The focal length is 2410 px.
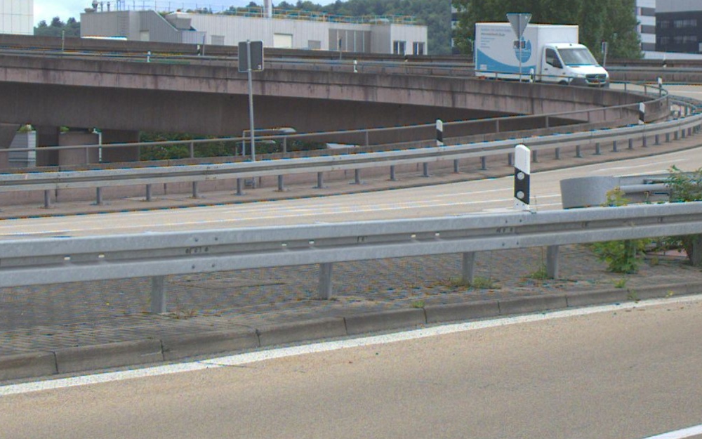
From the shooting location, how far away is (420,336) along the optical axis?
17273 millimetres

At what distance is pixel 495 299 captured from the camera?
1894 cm

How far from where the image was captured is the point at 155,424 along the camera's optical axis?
41.3 feet

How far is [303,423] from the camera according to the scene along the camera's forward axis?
12659mm

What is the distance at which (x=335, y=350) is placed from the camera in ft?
53.7

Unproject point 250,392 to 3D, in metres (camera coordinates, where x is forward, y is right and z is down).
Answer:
(14.04, -0.58, 1.00)

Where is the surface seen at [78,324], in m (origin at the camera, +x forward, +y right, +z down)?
(16.39, -1.86, 0.71)

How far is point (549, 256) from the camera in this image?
23669 millimetres

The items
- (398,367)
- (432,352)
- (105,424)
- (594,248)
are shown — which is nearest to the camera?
(105,424)

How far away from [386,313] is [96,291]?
101 inches

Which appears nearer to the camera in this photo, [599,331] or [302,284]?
[599,331]

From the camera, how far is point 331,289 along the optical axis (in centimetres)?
1963

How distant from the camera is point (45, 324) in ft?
53.7

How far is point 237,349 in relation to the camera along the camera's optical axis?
16.2 meters

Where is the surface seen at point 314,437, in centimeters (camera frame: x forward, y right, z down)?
(1216, -18, 109)

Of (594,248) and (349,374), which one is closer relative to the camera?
(349,374)

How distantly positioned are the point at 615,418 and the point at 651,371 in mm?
2310

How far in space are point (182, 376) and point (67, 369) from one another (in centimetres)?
73

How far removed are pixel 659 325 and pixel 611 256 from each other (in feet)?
19.7

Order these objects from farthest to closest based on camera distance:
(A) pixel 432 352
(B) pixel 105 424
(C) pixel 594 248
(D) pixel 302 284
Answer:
1. (C) pixel 594 248
2. (D) pixel 302 284
3. (A) pixel 432 352
4. (B) pixel 105 424

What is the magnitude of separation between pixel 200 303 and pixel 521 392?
4.48m

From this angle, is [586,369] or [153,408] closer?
[153,408]

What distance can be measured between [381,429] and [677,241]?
12.9m
